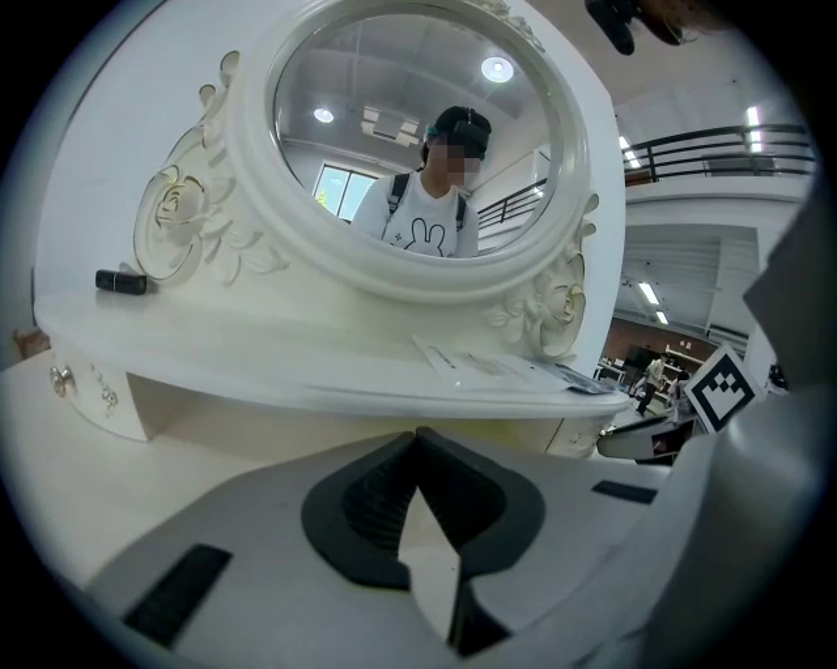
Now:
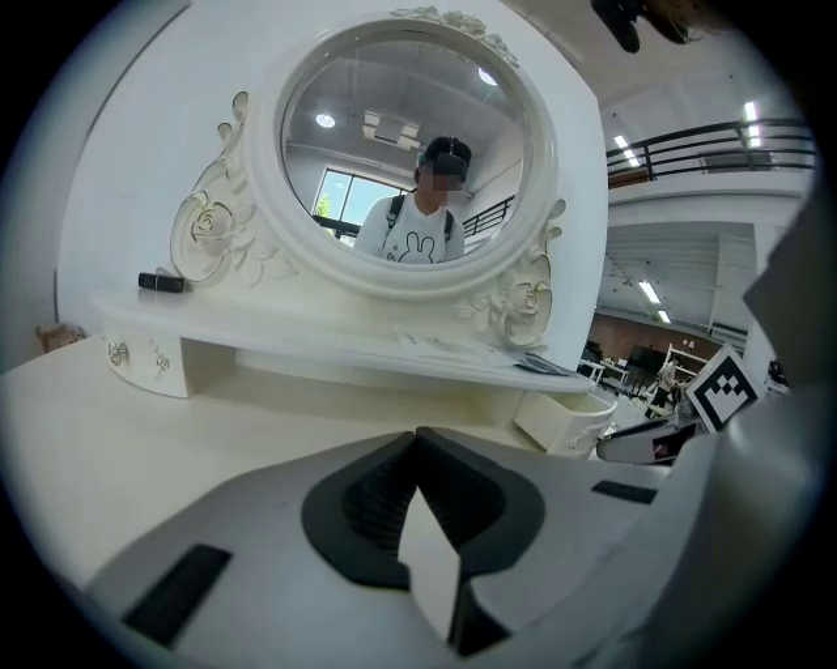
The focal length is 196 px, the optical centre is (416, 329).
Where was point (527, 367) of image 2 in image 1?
[579, 389]
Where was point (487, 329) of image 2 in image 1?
[520, 340]
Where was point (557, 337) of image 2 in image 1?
[581, 345]
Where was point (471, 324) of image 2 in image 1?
[503, 333]
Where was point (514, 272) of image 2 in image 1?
[551, 273]
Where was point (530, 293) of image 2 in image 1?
[568, 297]
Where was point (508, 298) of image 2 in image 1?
[543, 302]
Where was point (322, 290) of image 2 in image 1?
[318, 290]
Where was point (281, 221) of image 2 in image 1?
[266, 196]
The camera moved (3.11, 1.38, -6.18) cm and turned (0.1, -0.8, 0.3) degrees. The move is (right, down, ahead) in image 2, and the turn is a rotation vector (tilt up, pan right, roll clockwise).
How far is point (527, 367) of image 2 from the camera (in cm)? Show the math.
Match in image 1: (579, 389)
Lens distortion: too large to triangulate
Depth ≈ 23.8 cm
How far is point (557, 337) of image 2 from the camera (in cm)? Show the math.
Match in image 1: (581, 345)
Lens distortion: too large to triangulate
Depth ≈ 43.2 cm
